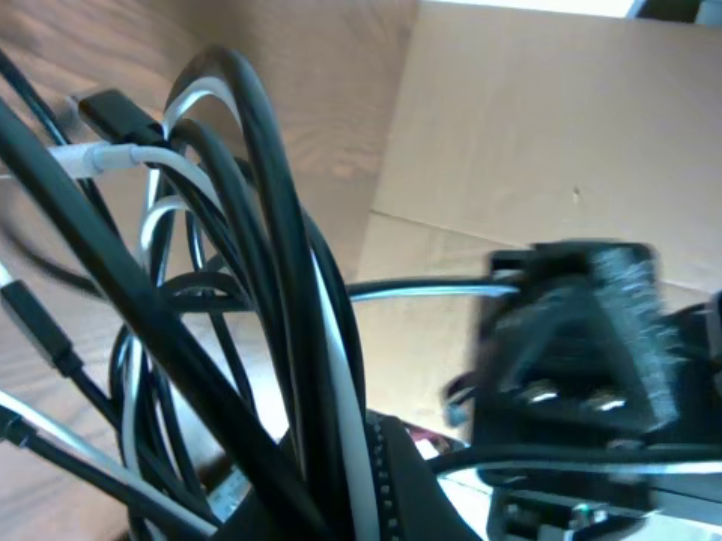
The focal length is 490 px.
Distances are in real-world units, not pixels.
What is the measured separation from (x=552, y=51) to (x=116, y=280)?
95.0 cm

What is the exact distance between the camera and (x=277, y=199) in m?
0.081

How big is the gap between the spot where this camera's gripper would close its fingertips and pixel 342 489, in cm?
2.2

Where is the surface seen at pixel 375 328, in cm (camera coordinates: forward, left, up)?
(102.8, -2.9, -12.1)

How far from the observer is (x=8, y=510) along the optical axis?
0.326 m

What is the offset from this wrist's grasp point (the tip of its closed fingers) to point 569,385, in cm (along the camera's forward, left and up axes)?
(7.4, -7.5, -0.6)

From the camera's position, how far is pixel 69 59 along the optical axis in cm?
28.3

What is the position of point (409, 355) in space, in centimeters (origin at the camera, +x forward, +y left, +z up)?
(101.2, -10.0, -17.5)

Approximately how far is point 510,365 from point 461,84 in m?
0.845

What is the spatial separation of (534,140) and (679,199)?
10.10 inches

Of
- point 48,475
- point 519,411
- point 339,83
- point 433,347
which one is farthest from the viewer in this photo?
point 433,347

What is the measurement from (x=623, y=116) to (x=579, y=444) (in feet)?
2.692

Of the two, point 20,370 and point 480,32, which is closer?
point 20,370

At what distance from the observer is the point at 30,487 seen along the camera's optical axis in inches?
13.41

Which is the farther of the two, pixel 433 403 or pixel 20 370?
pixel 433 403

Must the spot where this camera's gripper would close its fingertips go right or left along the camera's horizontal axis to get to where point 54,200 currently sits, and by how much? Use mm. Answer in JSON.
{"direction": "left", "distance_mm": 39}

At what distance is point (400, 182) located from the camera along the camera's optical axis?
38.22 inches

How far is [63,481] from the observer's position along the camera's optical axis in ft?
1.212

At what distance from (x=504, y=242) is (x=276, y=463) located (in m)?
0.909

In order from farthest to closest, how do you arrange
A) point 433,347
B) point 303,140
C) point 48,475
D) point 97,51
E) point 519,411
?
point 433,347
point 303,140
point 48,475
point 97,51
point 519,411

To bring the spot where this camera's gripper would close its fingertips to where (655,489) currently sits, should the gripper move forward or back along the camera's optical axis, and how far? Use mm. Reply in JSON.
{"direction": "forward", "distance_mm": 86}

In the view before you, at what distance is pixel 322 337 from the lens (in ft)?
0.255

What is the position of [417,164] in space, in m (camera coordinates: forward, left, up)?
(0.955, -0.109, 0.206)

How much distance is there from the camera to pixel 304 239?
0.080 meters

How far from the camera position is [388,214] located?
98.9cm

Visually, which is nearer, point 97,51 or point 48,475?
point 97,51

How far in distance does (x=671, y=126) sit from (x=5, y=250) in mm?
930
